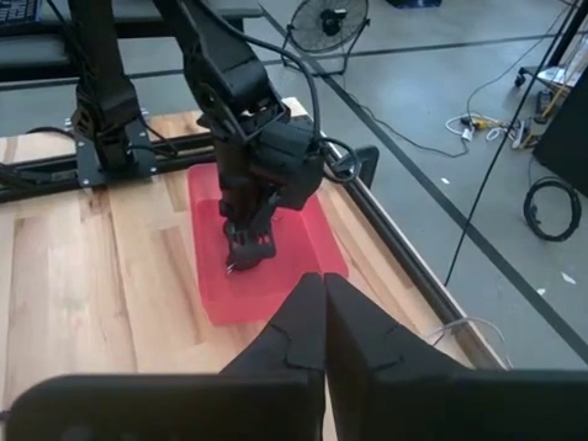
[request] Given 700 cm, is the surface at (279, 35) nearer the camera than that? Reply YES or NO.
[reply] YES
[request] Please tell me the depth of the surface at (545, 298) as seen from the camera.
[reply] approximately 166 cm
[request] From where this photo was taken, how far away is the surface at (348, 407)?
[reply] approximately 8 cm
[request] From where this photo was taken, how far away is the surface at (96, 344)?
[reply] approximately 47 cm
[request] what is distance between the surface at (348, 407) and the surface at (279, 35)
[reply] approximately 355 cm
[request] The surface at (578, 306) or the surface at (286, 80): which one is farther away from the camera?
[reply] the surface at (286, 80)
